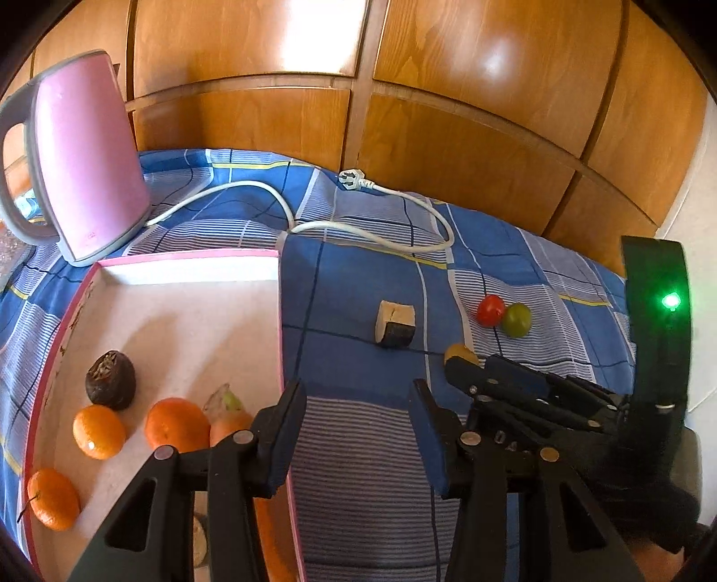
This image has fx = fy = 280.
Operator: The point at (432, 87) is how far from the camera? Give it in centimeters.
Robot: It's about 26.7 centimeters away.
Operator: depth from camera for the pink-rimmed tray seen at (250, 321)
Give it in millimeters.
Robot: 192 millimeters, roughly.
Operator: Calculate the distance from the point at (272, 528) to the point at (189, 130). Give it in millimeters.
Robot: Roughly 487 millimeters.
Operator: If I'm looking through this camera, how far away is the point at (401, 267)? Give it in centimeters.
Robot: About 26.0 centimeters from the camera.
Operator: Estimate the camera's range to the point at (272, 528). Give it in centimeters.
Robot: I'd say 9.8 centimeters.
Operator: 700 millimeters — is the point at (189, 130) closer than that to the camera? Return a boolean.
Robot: true
